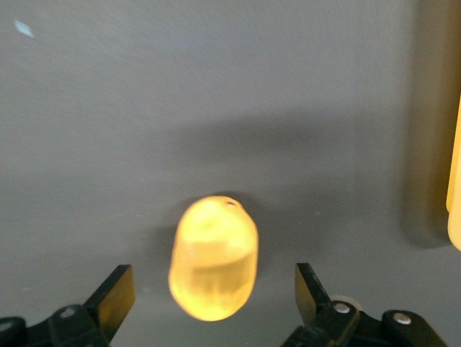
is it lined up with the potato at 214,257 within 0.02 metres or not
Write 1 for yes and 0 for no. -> 1
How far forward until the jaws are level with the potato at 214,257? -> around 0.015 metres
